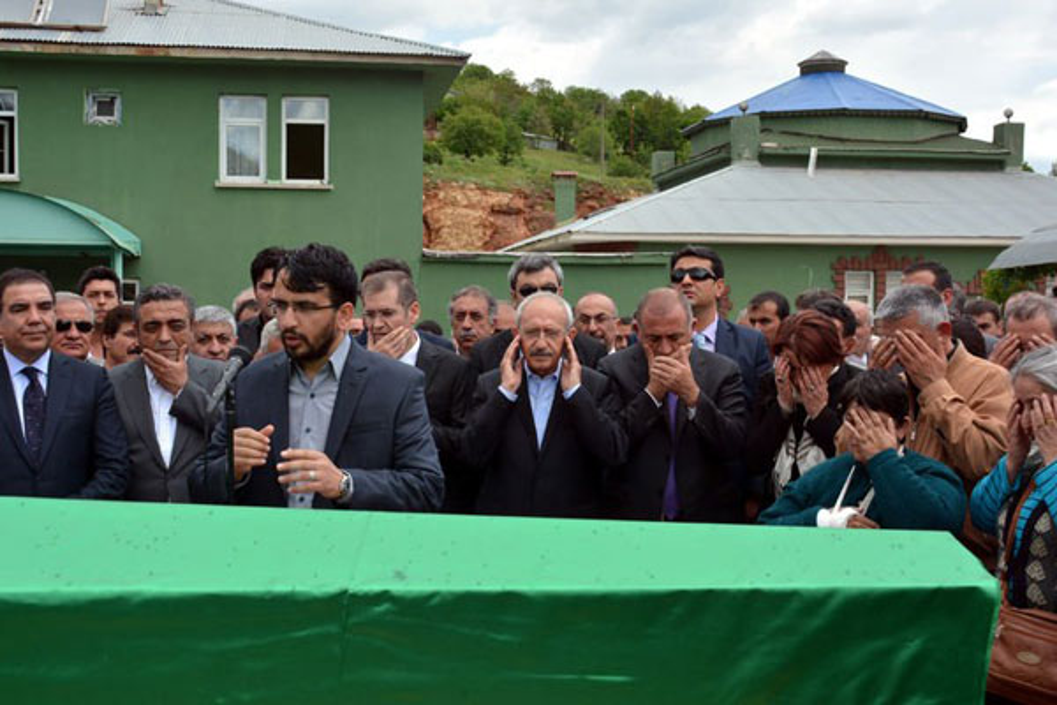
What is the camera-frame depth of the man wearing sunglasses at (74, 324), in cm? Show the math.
Edges: (67, 291), (79, 359)
Physical size across the view ≈ 35.3 cm
Apparent size = √((79 − 67)² + (359 − 291)²) = 69 px
Focal length ≈ 1110 px
Distance from the camera = focal length × physical size / apparent size = 1110 × 35.3 / 69 = 567.9 cm
